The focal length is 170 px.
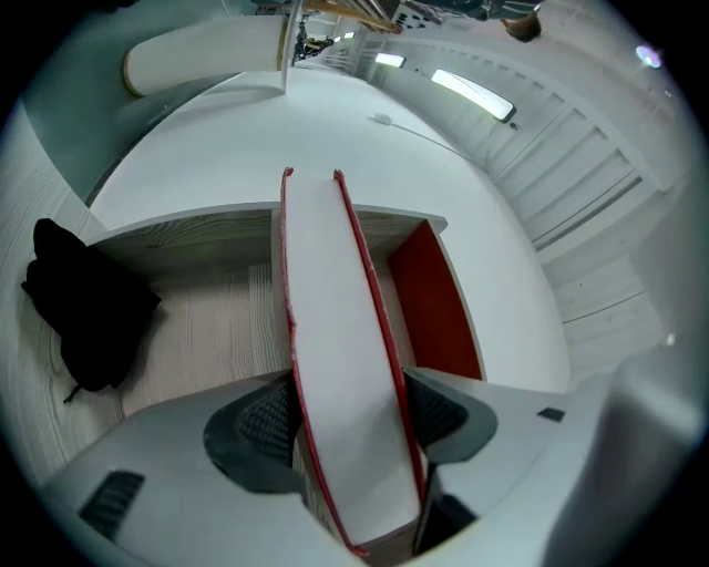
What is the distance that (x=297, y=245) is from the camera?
0.100 meters

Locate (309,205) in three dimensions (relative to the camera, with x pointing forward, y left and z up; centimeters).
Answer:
(10.9, 3.1, 5.5)

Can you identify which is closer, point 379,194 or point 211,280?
point 211,280

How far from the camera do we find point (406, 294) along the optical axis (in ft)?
1.006

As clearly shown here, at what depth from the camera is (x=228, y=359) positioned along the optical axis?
0.202 metres

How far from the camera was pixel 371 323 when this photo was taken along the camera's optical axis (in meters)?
0.093

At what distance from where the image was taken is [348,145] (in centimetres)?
55.4

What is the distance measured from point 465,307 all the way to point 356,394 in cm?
19.4

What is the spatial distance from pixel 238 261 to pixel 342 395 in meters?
0.263

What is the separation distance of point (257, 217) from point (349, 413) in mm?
202

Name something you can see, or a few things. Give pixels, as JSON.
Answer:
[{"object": "black bag", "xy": [95, 315]}]

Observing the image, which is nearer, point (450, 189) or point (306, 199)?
point (306, 199)

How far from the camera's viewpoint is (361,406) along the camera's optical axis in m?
0.074

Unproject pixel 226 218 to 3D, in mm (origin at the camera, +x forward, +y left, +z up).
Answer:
(152, 141, 72)

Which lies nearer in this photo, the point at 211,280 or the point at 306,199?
the point at 306,199

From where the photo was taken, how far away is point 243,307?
234 mm

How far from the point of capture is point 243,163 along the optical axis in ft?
1.182

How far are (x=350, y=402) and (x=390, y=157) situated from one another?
825 millimetres
